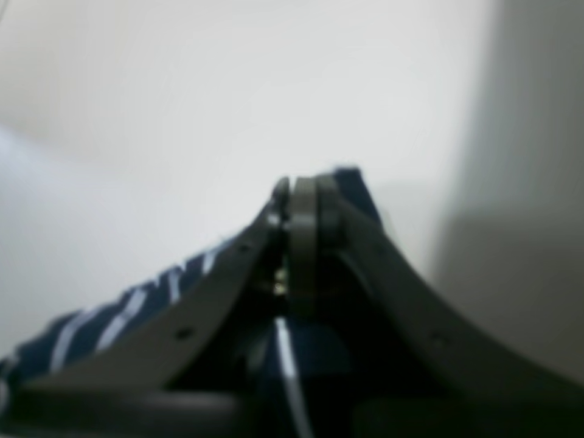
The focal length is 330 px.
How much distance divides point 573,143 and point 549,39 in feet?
0.154

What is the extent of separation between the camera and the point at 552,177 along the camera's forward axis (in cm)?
12.4

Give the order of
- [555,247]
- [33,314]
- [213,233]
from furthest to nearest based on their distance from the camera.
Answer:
[33,314] → [213,233] → [555,247]

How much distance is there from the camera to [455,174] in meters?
0.142

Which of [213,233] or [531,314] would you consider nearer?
[531,314]

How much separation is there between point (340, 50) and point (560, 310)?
0.522 feet

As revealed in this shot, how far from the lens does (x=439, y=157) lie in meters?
0.147

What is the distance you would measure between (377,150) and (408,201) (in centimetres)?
3.0

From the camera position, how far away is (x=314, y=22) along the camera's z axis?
0.194m

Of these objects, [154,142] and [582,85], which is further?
[154,142]

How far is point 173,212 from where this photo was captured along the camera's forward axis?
0.747 ft

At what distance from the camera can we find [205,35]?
239 mm

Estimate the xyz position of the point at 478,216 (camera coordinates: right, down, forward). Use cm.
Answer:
(7.8, -0.1, 13.5)

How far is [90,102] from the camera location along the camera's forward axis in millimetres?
304

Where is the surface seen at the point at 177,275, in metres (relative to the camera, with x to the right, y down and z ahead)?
(-0.072, 0.036, 0.216)

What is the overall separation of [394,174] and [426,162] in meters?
0.015

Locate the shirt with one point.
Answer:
(104, 322)

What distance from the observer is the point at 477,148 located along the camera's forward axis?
0.457 feet
